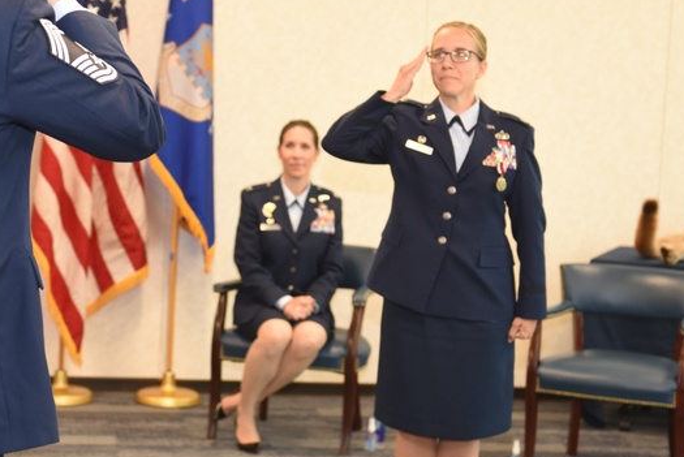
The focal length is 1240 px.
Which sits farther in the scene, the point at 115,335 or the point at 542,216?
the point at 115,335

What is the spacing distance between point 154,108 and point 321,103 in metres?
4.73

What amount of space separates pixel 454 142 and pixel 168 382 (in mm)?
2968

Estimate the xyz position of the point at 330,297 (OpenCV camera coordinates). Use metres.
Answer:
(-0.06, 0.31, 5.66)

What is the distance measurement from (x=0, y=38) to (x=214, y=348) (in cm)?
402

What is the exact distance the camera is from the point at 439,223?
377 cm

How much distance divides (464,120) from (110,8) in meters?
2.72

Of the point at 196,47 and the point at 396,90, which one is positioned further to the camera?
the point at 196,47

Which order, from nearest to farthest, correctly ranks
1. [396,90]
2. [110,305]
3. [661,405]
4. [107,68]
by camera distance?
[107,68] → [396,90] → [661,405] → [110,305]

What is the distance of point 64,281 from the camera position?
602cm

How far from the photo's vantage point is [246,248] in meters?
5.65

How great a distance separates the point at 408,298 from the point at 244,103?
2.93 m

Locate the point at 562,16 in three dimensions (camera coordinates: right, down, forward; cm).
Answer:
(118, -114, 673)

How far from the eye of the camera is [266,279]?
557 cm

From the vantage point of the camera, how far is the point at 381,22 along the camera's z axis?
6569 millimetres

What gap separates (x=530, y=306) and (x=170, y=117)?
9.15 feet

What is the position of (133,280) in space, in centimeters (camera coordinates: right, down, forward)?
(-105, 26, 617)

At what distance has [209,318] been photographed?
654cm

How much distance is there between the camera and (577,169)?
22.4 feet

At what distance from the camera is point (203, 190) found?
6166mm

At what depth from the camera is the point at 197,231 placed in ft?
20.1

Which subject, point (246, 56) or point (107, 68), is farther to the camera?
point (246, 56)

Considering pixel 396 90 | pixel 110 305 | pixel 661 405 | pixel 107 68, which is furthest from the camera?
pixel 110 305
